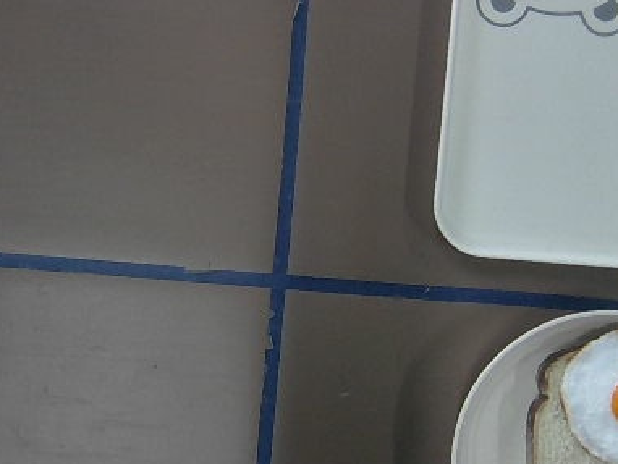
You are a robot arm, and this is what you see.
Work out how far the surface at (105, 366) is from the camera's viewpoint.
19.4in
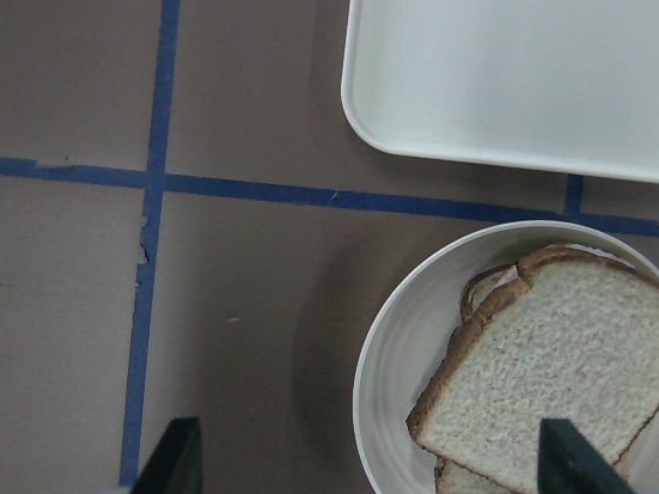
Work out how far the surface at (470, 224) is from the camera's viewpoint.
11.6in
